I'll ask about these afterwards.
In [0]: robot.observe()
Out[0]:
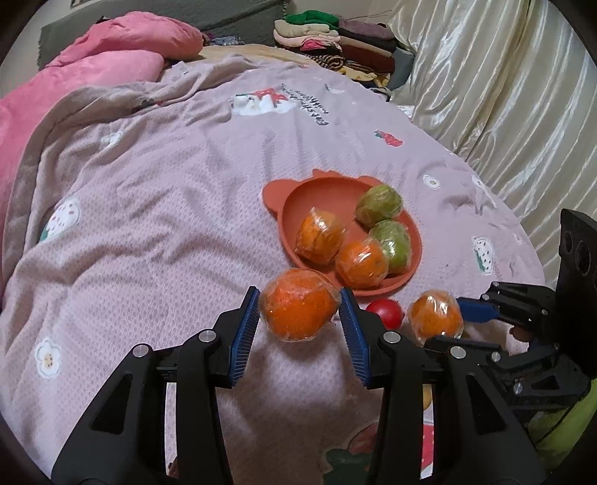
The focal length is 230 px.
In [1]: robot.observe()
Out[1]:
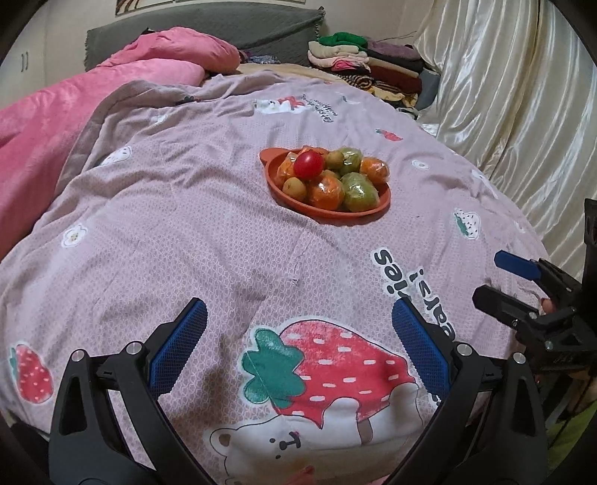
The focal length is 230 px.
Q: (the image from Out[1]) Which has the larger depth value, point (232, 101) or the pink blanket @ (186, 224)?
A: point (232, 101)
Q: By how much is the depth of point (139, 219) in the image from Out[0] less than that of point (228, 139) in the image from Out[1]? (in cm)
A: 12.1 cm
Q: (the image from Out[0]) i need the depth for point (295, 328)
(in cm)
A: 9.9 cm
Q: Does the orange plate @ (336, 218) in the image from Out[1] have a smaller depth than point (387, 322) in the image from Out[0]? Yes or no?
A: no
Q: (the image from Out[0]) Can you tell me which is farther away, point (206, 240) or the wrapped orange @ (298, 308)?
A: point (206, 240)
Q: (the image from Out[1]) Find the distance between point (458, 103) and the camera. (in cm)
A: 105.5 cm
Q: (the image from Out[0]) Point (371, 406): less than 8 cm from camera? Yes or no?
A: no
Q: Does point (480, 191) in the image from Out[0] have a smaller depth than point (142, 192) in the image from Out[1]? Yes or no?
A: no
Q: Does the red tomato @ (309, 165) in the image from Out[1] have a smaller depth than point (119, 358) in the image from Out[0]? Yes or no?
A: no
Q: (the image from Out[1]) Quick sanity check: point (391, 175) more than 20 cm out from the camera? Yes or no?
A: yes
